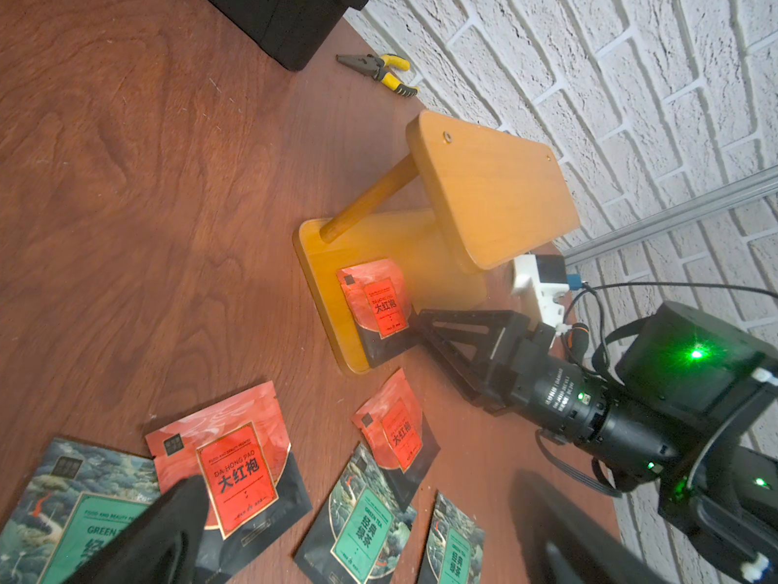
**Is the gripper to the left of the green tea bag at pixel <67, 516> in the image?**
no

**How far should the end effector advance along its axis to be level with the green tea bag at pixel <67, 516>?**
About 3.2 cm along the axis.

